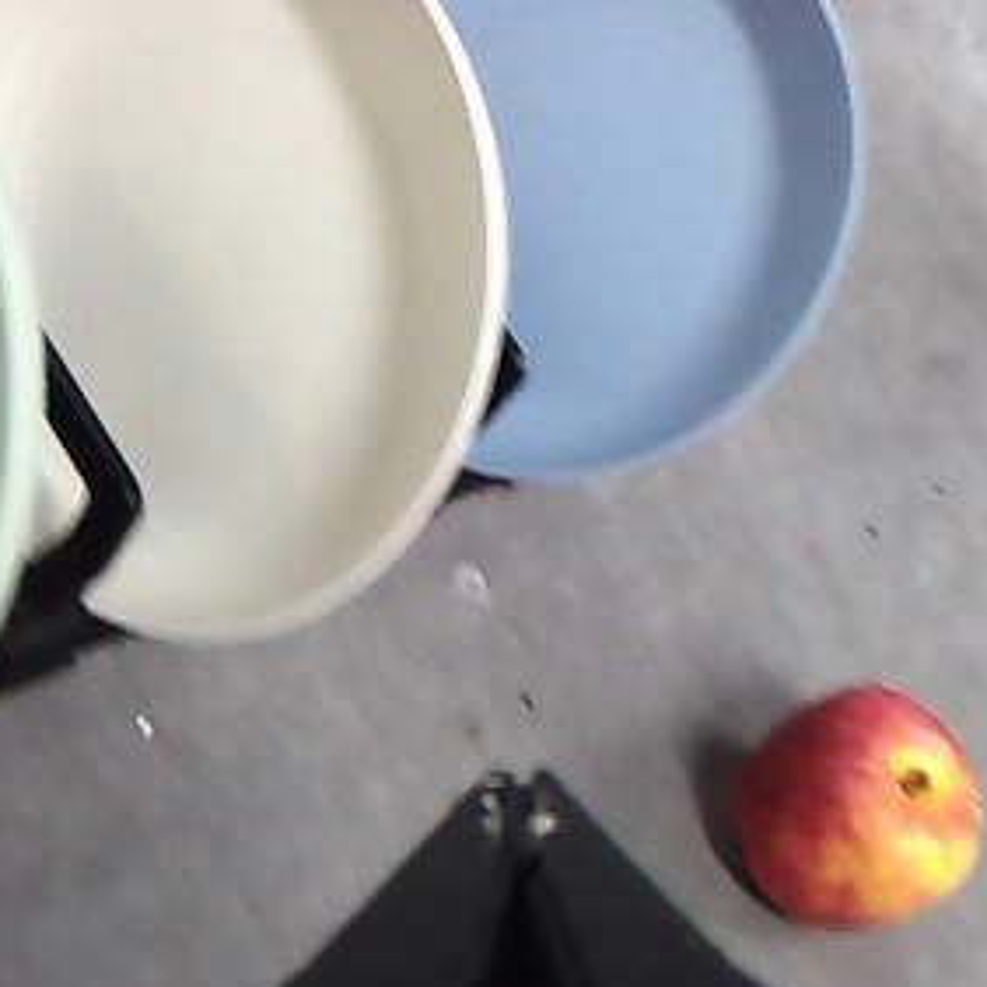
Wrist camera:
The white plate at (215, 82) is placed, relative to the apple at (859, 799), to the left in this shot.
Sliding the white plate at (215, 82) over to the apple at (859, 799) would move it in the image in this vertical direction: down.
